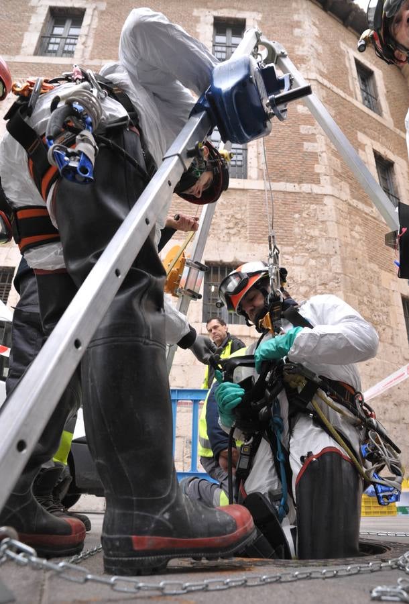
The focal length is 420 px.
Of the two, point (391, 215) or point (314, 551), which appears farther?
point (391, 215)

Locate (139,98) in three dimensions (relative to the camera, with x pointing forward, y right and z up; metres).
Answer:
(1.50, -0.23, 0.72)

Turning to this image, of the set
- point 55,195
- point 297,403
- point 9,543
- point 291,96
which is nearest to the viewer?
point 9,543

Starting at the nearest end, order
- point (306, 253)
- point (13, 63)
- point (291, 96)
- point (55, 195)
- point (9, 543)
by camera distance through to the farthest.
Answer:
point (9, 543) < point (55, 195) < point (291, 96) < point (306, 253) < point (13, 63)

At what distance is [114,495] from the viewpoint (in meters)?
0.99

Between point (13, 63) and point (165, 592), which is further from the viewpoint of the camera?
point (13, 63)

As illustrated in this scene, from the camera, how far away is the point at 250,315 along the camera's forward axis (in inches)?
121

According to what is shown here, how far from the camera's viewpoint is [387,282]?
945cm

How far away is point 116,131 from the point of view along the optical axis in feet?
4.23

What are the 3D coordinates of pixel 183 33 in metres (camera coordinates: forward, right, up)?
(1.45, -0.07, 0.92)

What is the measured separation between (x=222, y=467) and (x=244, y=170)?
800cm

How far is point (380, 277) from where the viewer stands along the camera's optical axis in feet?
30.8

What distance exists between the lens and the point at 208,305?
27.5 ft

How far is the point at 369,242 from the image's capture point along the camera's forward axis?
966 cm

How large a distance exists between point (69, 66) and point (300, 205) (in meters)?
6.82

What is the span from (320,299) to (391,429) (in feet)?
21.9

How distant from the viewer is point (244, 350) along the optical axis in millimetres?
3379

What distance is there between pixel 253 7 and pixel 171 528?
47.1 ft

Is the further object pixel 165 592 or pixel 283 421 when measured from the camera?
pixel 283 421

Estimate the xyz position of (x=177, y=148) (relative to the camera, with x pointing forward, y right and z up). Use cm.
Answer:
(126, -8, 46)

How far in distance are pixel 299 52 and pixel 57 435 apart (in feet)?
40.9

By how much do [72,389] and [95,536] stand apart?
46.8 inches

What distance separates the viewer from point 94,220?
3.78 ft
